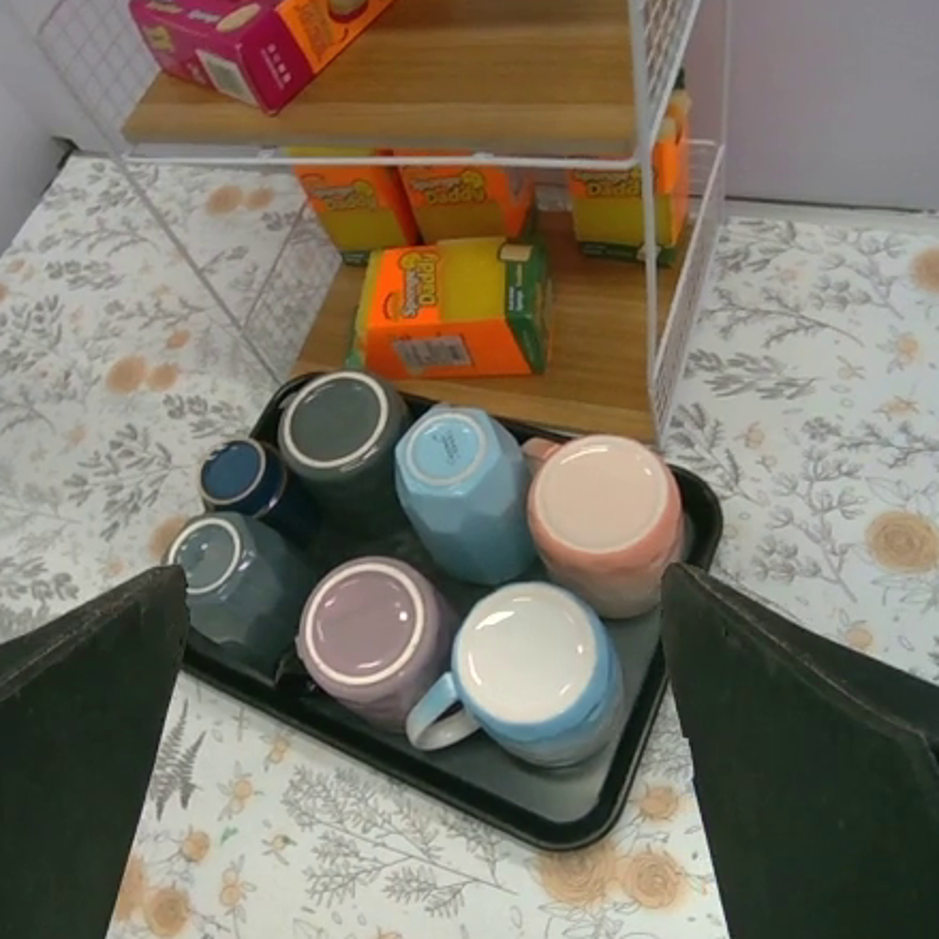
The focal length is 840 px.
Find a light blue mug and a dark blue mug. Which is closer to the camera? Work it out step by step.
Light blue mug: at (458, 463), depth ≈ 47.1 cm
Dark blue mug: at (244, 475), depth ≈ 54.6 cm
Comparison: 47.1 < 54.6
Closer to the camera: light blue mug
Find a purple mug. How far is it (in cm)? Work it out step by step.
Pixel: (377, 629)
Edge pixels: (334, 696), (418, 572)
Span in the image = sqrt((418 - 334)^2 + (696 - 572)^2) = 150 px
True span ≈ 8.1 cm
Distance = focal length * true span / span in the image = 840 * 8.1 / 150 = 45.4 cm
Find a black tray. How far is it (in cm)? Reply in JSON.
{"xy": [567, 807], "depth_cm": 47.4}
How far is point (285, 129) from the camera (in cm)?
42.6
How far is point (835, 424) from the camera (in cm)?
53.4
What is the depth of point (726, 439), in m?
0.551
